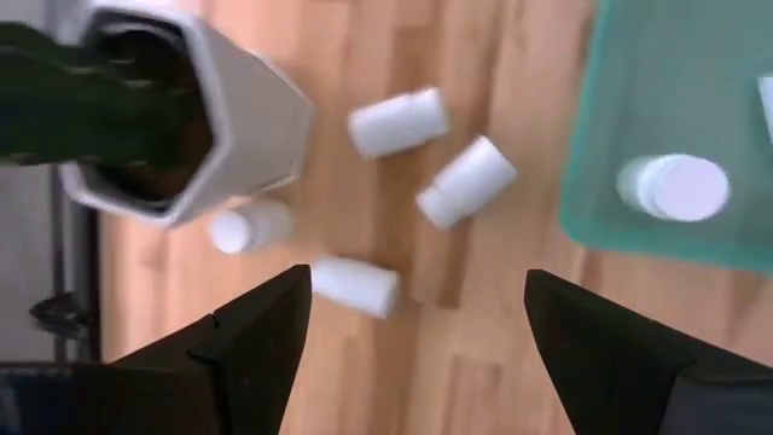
In the camera's view, should the gripper head left or right to get from the cactus to the bottle at 672,185? right
Rejecting the object shown higher in the frame, which of the bottle at 672,185 or the cactus would be chosen? the bottle
Sweeping the cactus farther from the bottle at 672,185: fingers go on which side of the cactus, right or left, in the camera view? right
If the robot shifts sideways to the camera's left, does it go away from or toward the green basket at 680,50? away from
